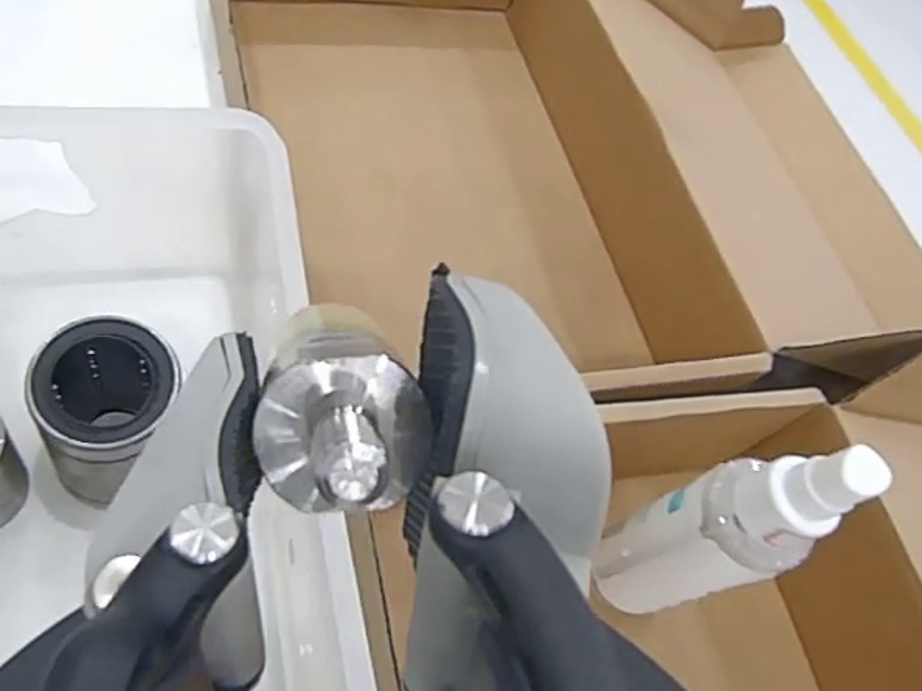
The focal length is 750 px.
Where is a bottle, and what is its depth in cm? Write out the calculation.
Position in the image: (753, 519)
Opposite edges: (724, 463), (758, 579)
Size in pixels = √((758 − 724)² + (579 − 463)²) = 121 px
True size ≈ 4.1 cm
Distance = focal length × true size ÷ size in pixels = 750 × 4.1 ÷ 121 = 25.4 cm
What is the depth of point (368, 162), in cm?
42.4
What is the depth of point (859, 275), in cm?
49.1
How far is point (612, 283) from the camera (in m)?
0.415
